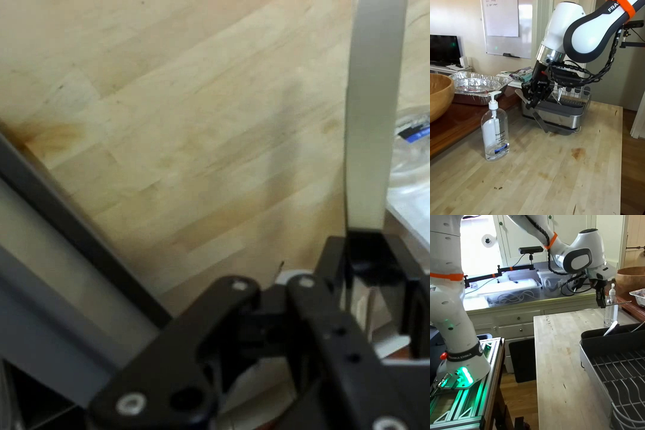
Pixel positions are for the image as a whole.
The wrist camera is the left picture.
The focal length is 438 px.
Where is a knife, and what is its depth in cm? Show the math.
Location: (373, 120)
Edges: (345, 112), (396, 117)
Apparent size = √((396 − 345)² + (117 − 112)²) = 51 px
True size ≈ 1.6 cm
Distance = focal length × true size / apparent size = 438 × 1.6 / 51 = 13.7 cm
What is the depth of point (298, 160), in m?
0.355
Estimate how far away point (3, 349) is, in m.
0.184
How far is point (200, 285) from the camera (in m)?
0.394
